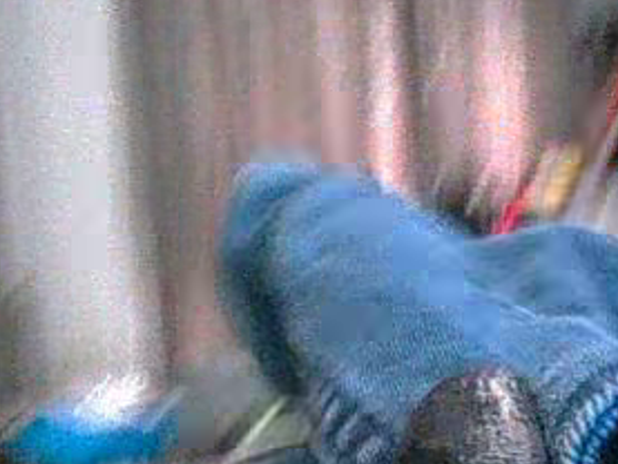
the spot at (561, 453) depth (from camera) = 3 inches
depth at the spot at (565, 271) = 6 inches
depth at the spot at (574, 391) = 3 inches
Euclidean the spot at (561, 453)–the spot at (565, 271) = 4 inches
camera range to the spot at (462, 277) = 6 inches
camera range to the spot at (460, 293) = 6 inches
